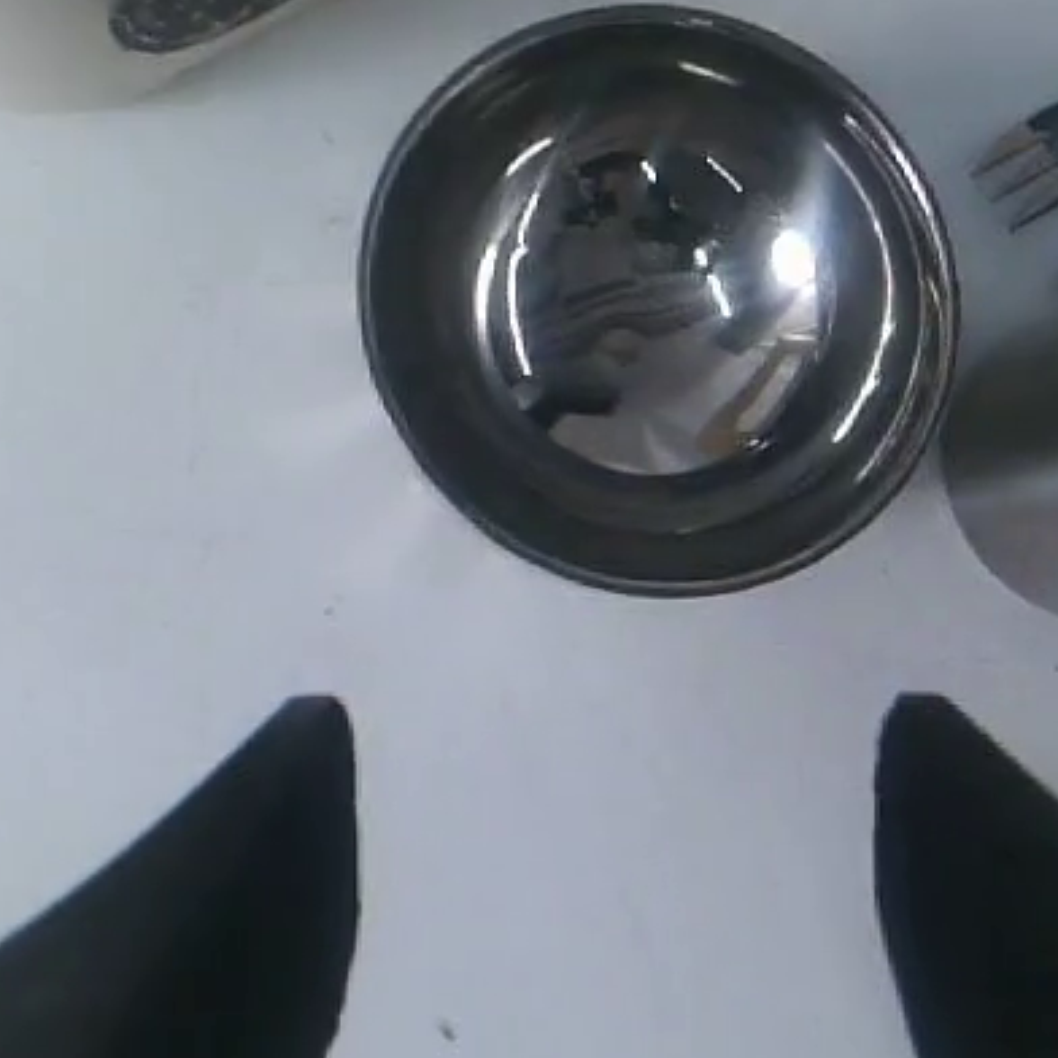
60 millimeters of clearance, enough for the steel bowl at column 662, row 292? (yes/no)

no

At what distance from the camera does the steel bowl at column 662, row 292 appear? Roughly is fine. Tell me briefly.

Estimated at 277 millimeters.

